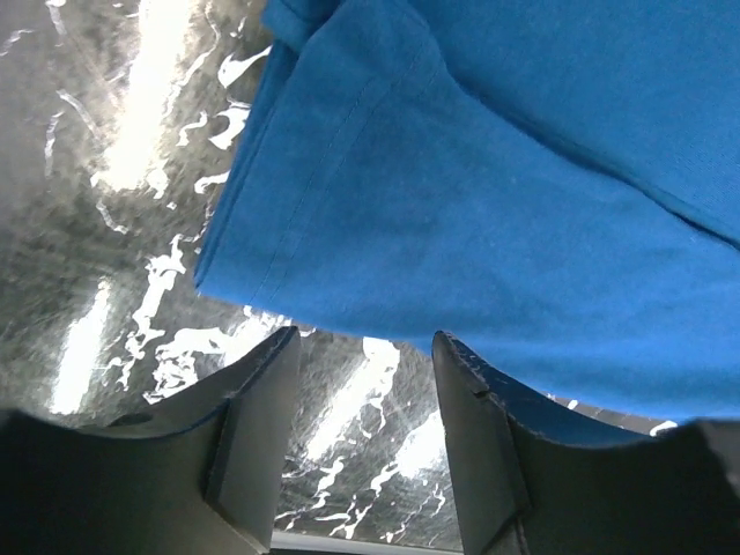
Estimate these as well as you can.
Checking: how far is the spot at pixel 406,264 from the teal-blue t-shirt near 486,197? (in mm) 39mm
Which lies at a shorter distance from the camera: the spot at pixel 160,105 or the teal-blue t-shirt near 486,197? the spot at pixel 160,105
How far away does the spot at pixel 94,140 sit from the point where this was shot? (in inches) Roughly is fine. 5in
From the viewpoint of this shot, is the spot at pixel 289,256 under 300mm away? yes
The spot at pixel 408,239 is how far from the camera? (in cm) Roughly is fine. 17cm
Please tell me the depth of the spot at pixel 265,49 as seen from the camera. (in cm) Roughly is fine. 13cm
